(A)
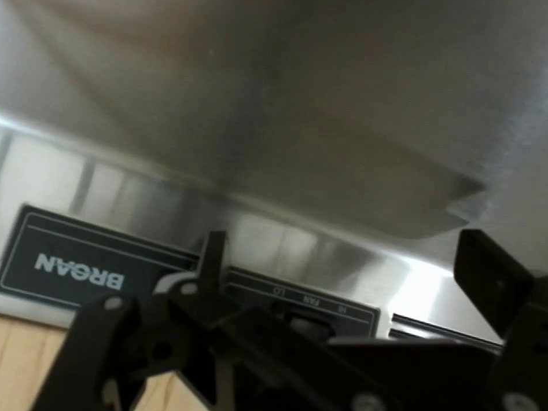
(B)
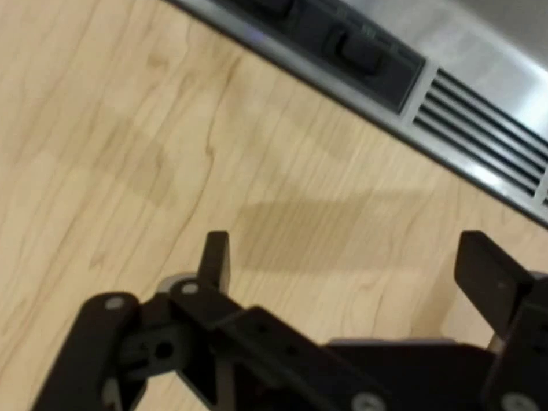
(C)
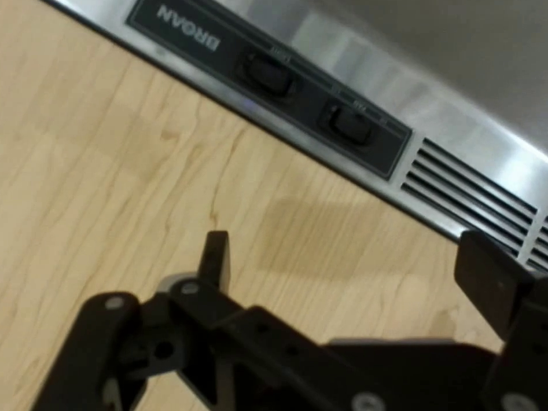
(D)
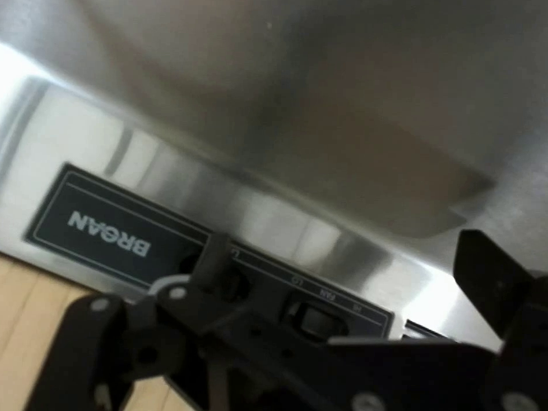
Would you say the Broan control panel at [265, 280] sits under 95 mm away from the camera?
No.

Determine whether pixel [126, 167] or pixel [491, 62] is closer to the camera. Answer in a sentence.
Looking at pixel [126, 167] and pixel [491, 62], what sits nearer the lens is pixel [491, 62].

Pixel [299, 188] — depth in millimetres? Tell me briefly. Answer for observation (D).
Pixel [299, 188] lies at roughly 171 mm from the camera.

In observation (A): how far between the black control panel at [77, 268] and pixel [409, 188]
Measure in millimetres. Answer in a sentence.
The Euclidean distance from the black control panel at [77, 268] to pixel [409, 188] measures 119 mm.

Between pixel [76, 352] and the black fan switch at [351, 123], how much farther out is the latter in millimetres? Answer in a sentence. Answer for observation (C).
The range offset of the black fan switch at [351, 123] beyond pixel [76, 352] is 116 mm.

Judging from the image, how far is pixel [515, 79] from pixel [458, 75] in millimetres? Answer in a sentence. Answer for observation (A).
A straight line from pixel [515, 79] to pixel [458, 75] would be 12 mm long.

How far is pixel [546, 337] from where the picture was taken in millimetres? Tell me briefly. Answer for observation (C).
The picture puts pixel [546, 337] at a depth of 91 mm.

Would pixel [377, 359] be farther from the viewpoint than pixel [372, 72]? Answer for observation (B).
No.

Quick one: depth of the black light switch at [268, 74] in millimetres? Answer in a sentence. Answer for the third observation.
The black light switch at [268, 74] sits 197 mm from the camera.

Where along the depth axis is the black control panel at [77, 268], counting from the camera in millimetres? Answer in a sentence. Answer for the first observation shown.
The black control panel at [77, 268] lies at roughly 149 mm from the camera.

